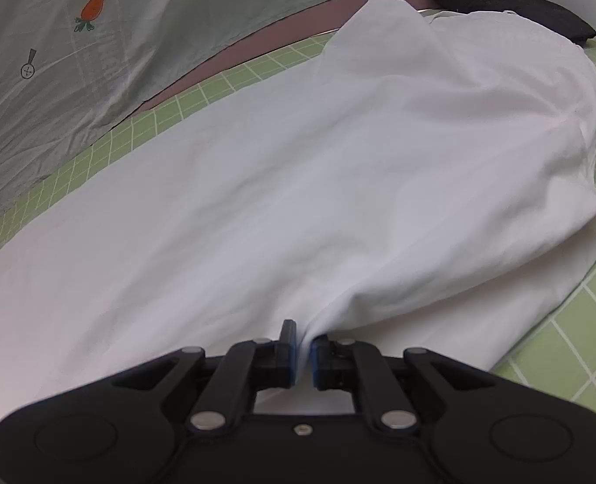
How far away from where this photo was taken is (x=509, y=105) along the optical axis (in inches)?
7.67

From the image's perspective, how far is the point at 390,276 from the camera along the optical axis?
131 mm

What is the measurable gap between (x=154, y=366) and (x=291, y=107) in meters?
0.233

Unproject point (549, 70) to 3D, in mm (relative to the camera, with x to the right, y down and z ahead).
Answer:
(239, -166, 208)

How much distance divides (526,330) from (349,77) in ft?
0.807

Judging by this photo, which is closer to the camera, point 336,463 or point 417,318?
point 336,463

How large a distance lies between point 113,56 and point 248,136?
326mm

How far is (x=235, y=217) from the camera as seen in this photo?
0.656 feet

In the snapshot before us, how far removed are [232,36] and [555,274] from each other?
20.11 inches

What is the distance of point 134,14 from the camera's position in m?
0.336

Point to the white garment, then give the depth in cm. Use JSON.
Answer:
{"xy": [299, 170], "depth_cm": 21.2}

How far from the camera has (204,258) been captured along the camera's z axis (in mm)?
186

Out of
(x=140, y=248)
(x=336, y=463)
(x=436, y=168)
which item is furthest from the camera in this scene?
(x=140, y=248)

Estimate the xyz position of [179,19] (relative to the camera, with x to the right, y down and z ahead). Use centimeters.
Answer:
(-17.7, -32.8, 37.3)

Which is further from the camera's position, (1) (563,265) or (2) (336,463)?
(1) (563,265)

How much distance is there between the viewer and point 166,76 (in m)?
0.425

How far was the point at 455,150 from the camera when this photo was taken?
18.4 cm

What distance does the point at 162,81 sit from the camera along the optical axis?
1.400 ft
